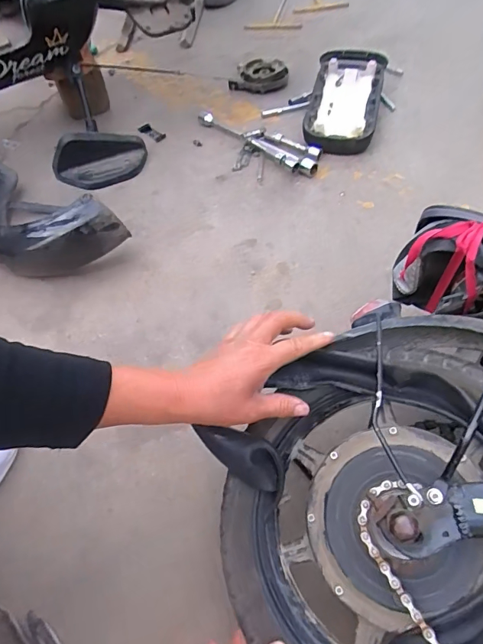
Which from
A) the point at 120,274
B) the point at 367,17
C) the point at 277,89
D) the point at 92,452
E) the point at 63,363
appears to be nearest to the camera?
the point at 63,363

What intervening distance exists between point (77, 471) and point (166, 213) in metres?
0.507

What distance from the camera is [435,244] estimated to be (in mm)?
432

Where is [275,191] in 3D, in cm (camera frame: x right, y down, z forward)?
(6.9, -26.4, 88.0)

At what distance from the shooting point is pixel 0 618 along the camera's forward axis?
0.483 m

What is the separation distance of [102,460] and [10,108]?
0.978 meters

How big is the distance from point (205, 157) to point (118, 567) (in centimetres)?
80.1

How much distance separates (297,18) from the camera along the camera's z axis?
4.533ft

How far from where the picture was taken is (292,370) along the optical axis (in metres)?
0.439

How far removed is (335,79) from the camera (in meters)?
1.024

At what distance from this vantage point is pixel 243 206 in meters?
0.861

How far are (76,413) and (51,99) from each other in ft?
3.554

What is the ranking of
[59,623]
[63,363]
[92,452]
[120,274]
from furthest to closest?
[120,274]
[92,452]
[59,623]
[63,363]

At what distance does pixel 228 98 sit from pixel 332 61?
26.5cm

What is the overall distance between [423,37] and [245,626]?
1323mm

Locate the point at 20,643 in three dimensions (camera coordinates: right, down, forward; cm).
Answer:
(-23.7, 34.4, 46.4)

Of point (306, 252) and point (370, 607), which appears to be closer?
point (370, 607)

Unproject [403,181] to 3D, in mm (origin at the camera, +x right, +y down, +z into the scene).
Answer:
(321, -277, 855)

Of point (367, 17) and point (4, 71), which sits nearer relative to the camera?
point (4, 71)

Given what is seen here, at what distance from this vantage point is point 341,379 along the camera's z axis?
0.433 meters

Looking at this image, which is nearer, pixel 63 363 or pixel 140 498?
pixel 63 363

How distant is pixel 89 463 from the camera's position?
0.577 m

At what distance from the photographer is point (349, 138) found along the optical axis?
0.891m
